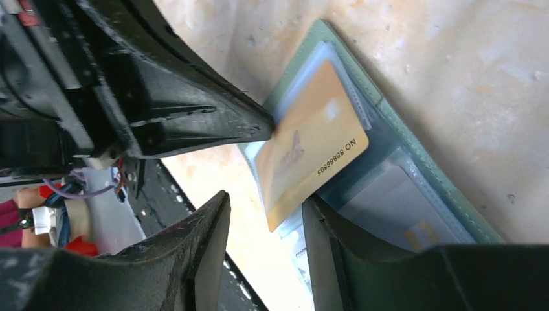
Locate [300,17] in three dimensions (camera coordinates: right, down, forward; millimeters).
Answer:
(14, -78, 156)

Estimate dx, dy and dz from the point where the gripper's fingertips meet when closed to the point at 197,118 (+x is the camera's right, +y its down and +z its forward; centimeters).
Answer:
(-4.1, -4.3, 1.3)

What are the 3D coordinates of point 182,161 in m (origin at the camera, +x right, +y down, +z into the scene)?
(-0.095, 0.004, 0.288)

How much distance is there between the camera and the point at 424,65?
0.365ft

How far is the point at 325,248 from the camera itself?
0.087 m

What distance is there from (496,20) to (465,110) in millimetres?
31

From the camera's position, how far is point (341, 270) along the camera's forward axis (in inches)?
2.73

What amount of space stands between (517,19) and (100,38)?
17.1cm

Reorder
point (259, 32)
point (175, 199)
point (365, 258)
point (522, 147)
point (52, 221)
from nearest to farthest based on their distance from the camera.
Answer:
point (365, 258)
point (522, 147)
point (259, 32)
point (175, 199)
point (52, 221)

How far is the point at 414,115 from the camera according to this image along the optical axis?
11.6 centimetres

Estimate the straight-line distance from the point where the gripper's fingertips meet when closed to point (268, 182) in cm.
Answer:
1.8

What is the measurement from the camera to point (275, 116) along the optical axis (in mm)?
171

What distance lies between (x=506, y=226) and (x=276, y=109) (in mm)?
121

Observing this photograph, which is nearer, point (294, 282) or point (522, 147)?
point (522, 147)

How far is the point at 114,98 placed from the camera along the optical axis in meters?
0.144

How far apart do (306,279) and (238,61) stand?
15.4cm

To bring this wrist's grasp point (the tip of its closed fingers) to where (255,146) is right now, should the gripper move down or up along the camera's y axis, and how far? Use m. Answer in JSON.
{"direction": "up", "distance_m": 0.028}

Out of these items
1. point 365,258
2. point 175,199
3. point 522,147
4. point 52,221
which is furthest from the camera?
point 52,221

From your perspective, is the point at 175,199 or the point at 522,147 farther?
the point at 175,199

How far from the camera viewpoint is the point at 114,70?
0.143 meters

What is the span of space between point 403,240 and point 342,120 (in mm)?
57

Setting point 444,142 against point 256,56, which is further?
point 256,56

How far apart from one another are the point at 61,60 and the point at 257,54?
107 millimetres

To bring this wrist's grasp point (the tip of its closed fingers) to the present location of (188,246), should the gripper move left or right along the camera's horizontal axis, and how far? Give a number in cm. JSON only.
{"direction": "left", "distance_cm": 2.0}

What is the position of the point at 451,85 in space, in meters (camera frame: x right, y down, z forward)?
(0.067, -0.027, 0.105)

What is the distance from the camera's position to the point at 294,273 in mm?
180

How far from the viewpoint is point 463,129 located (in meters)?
0.104
